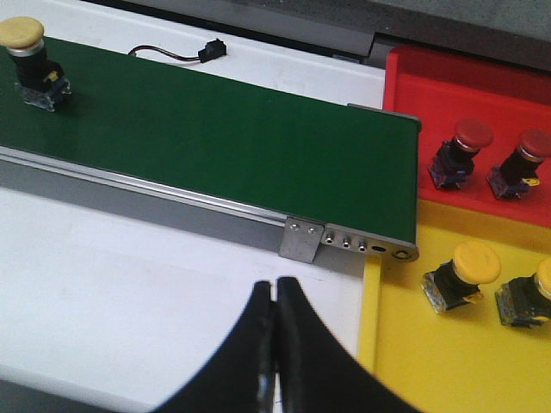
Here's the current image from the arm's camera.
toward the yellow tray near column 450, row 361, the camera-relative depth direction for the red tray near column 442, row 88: closer
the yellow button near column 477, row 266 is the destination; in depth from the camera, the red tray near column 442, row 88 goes closer
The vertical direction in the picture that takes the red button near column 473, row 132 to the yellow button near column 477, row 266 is down.
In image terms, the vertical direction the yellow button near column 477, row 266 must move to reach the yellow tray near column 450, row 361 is down.
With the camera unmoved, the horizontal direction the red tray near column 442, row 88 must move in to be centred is left.
